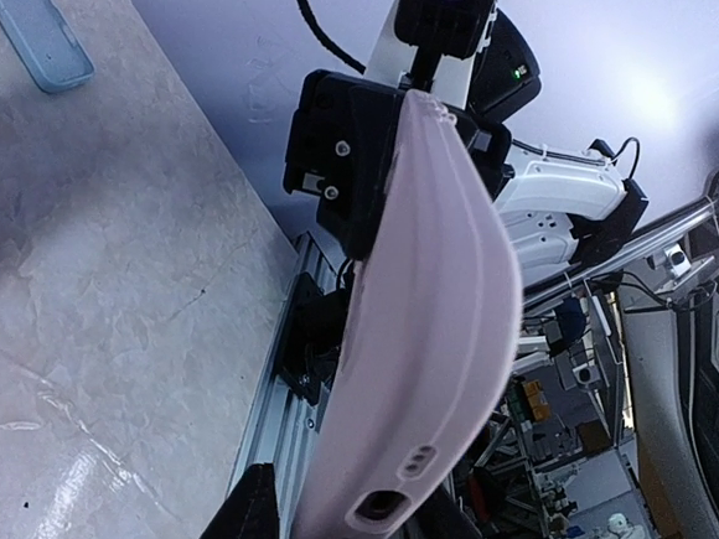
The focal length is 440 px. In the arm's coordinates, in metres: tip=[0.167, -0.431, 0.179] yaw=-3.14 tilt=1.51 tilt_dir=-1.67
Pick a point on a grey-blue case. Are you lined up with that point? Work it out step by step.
Grey-blue case: at (56, 61)
Spot straight below the gripper: (25, 534)
Error right in the picture ≈ -0.191 m (measured parallel to the ground, though from here the point appears right of the landing spot)
Error up in the picture ≈ 0.292 m
Picture right, in the arm's axes = (cos(yaw), sin(yaw)) = (cos(-3.14), sin(-3.14)) = (-1.000, -0.002)
Picture up, in the arm's axes = (-sin(yaw), cos(yaw)) = (0.002, -1.000)
Move = error right × picture right + error up × picture up = -0.191 × (-1.000, -0.002) + 0.292 × (0.002, -1.000) = (0.192, -0.292) m
Goal = tip + move = (0.167, -0.431) + (0.192, -0.292) = (0.359, -0.723) m
Distance to move = √(0.192² + (-0.292)²) = 0.349 m
Lined up (within 0.02 m)? 0.349 ≥ 0.02, so no
